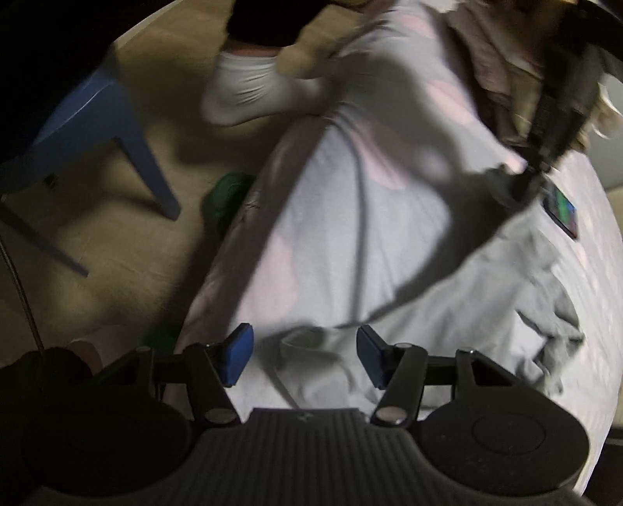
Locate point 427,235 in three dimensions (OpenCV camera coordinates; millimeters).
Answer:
(115, -27, 265)

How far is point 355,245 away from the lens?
0.24 meters

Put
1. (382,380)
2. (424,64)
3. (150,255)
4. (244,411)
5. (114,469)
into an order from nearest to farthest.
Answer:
(114,469)
(382,380)
(244,411)
(424,64)
(150,255)

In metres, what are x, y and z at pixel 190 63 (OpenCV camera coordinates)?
(-0.413, -0.708, 0.790)

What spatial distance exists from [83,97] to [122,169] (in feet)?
1.92

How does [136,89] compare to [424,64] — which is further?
[136,89]

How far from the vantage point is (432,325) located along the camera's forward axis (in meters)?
0.23

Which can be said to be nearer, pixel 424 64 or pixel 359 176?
pixel 359 176

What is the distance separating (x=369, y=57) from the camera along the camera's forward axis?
33.0 centimetres

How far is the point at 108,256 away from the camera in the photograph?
65.6cm

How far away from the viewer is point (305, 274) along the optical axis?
0.23 metres

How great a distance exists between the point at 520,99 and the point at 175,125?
867mm

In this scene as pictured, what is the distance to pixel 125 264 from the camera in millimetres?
668

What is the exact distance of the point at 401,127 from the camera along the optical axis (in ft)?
0.94

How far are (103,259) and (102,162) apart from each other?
29.9cm

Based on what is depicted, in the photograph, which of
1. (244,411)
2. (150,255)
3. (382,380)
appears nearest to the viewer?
(382,380)

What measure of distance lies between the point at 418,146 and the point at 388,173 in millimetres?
64

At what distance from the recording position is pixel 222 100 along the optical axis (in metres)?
0.42

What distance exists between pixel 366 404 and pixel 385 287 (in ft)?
0.33

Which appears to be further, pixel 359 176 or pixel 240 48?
pixel 240 48

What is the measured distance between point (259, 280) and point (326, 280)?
52 mm

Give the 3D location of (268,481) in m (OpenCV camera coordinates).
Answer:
(-0.006, 0.034, 0.036)

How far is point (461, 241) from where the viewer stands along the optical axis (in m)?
0.28
